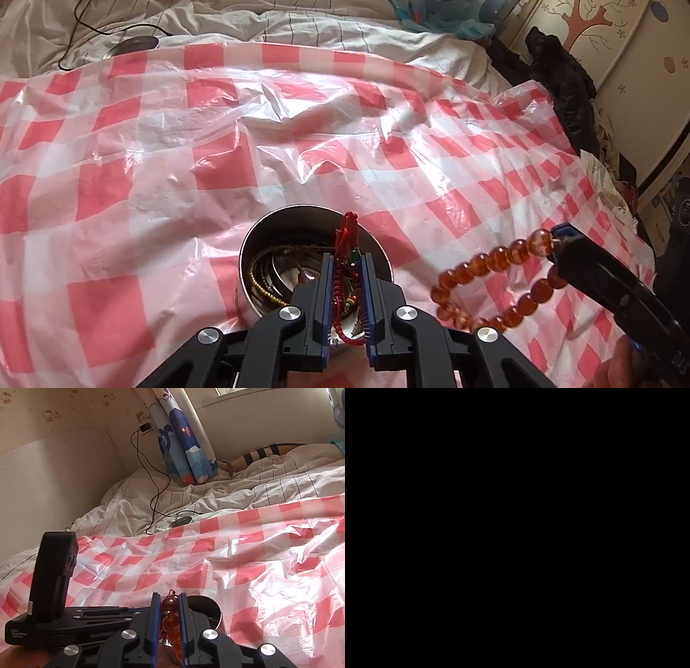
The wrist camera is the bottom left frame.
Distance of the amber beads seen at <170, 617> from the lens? 4.3 in
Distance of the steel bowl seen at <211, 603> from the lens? 9.7 in
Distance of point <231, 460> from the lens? 36.5 in
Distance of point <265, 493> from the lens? 22.3 in
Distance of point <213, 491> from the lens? 28.8 in
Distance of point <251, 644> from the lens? 7.4 in
